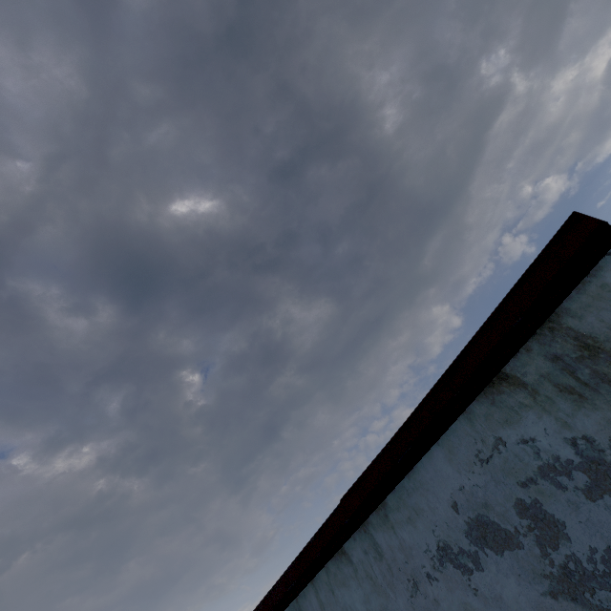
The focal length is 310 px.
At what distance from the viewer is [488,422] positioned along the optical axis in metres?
2.21

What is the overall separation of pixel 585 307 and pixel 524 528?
147 cm

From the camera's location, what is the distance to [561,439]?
188 cm

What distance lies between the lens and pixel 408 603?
2.58 meters

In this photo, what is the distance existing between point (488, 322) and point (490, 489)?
118cm

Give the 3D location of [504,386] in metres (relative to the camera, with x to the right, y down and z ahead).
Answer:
(1.40, 0.57, 2.15)

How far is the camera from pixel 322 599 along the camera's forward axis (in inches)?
132

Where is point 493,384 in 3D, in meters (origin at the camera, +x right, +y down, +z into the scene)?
(1.35, 0.57, 2.21)

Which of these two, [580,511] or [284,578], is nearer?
[580,511]

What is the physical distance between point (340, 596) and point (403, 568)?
1028mm

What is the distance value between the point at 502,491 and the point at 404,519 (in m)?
0.95

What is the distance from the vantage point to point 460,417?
93.0 inches

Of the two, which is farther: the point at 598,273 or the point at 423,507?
the point at 423,507

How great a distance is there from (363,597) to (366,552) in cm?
42

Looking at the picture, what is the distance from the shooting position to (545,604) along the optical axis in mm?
1879

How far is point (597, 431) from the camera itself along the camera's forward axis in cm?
176

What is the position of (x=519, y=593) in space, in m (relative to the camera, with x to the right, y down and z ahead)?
(1.39, 1.87, 1.98)

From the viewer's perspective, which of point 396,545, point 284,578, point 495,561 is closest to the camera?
point 495,561

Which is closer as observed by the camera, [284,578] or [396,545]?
[396,545]

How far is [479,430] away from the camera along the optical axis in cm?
225

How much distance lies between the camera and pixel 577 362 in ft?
6.08

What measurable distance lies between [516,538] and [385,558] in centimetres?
127

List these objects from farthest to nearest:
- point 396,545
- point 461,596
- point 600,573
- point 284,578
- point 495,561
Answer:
point 284,578 > point 396,545 > point 461,596 > point 495,561 > point 600,573
